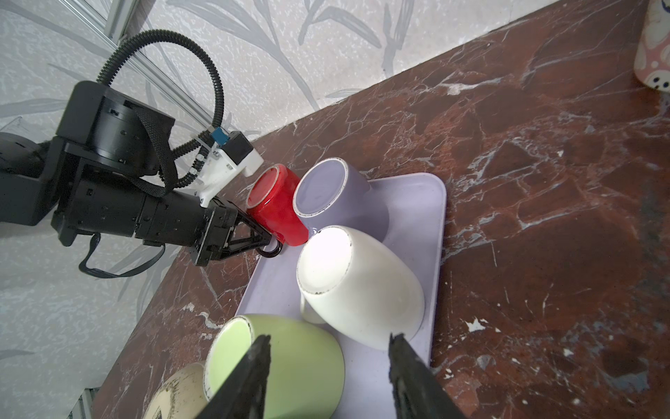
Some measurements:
Under the rule 'ignore the red mug seen at (270, 194) unless it is the nearer of it and the white ceramic mug seen at (361, 291) to the lens', is the red mug seen at (270, 194) ignored?
yes
If you rotated this photo by 180 degrees, would the white ceramic mug seen at (361, 291) be the lower of the two, compared with the pale green ceramic mug seen at (305, 380)?
yes
In the OpenGL convention, where the camera looks down the negative z axis, which object has a z value nearer to zero, the red mug seen at (270, 194) or the white ceramic mug seen at (361, 291)?
the white ceramic mug
